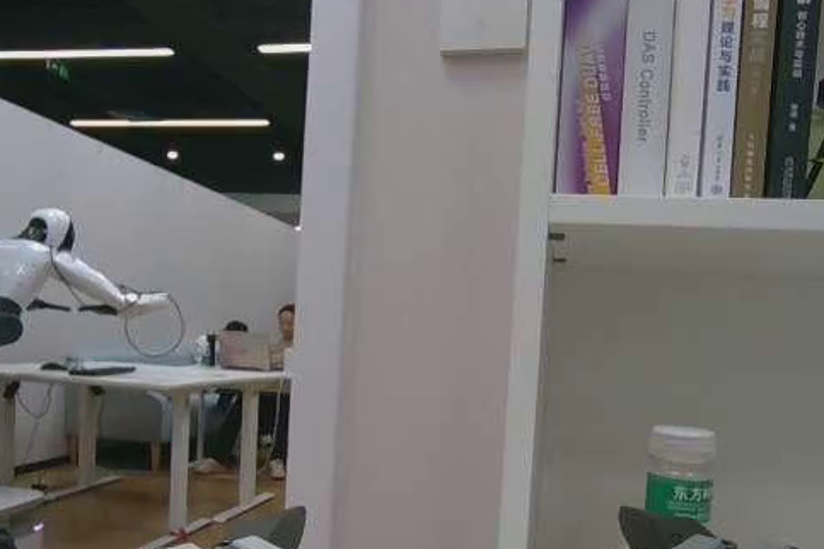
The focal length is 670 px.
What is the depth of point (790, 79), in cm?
42.9
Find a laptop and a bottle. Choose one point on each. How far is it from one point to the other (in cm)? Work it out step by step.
Laptop: at (243, 352), depth ~ 425.3 cm
Bottle: at (683, 450), depth ~ 42.0 cm
Gap across the image ~ 131.7 cm
Depth gap = 425.3 - 42.0 = 383.3 cm
Straight-line distance = sqrt(gap across the image**2 + depth gap**2) = sqrt(131.7**2 + 383.3**2) = 405.3 cm
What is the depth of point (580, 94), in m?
0.463
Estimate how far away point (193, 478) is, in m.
4.107
